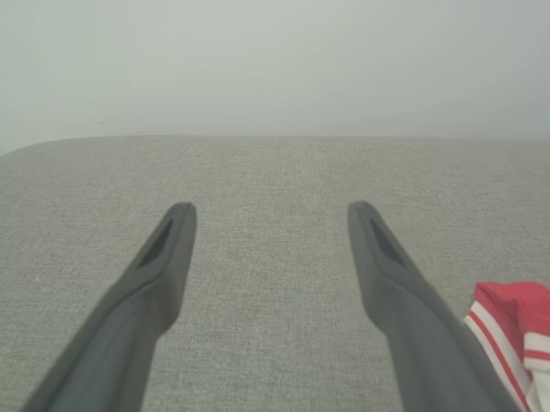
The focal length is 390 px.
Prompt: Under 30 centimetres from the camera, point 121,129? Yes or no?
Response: No.

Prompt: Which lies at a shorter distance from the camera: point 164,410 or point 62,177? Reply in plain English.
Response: Pretty sure it's point 164,410.

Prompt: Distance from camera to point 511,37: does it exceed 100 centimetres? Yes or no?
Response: No.

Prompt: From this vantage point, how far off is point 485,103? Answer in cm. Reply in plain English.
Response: Its depth is about 61 centimetres.

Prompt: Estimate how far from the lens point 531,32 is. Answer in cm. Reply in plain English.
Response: It's about 54 centimetres away.

